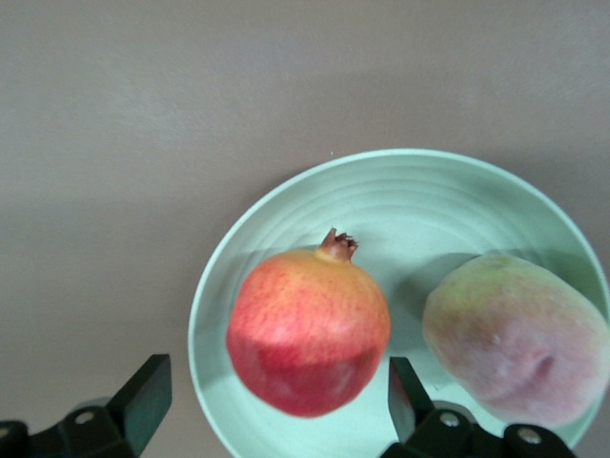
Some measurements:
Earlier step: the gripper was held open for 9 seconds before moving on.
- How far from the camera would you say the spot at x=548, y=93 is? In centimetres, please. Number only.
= 19
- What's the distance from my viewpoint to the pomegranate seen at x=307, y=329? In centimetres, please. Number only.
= 15
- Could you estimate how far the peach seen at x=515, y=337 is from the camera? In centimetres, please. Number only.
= 15
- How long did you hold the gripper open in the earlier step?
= 9 seconds
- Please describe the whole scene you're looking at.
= A pale green plate rests on a plain greyish surface, holding a red pomegranate and a pinkish, yellow-green fruit that looks like a peach or mango. The dark jaws of my gripper reach in from the bottom edge, and a shadow falls across part of the fruit.
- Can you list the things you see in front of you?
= A pomegranate, a peach-like fruit and a plate.
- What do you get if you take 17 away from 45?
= Taking 17 away from 45 leaves 28.
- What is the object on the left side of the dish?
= It is a red pomegranate with a short crown on top.
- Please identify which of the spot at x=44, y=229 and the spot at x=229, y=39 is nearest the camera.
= spot at x=229, y=39
